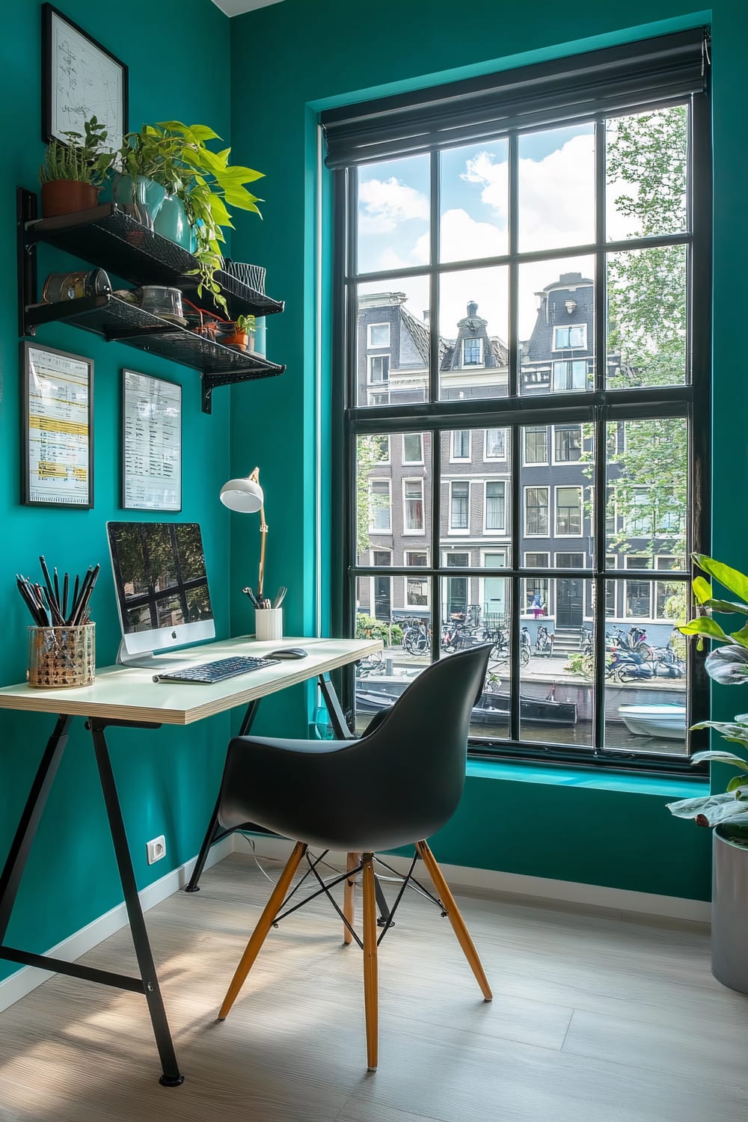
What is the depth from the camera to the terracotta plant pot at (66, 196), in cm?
195.8
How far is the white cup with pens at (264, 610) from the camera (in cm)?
275.8
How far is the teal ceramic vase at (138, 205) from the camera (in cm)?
200.2
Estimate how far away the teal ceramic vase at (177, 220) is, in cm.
212.3
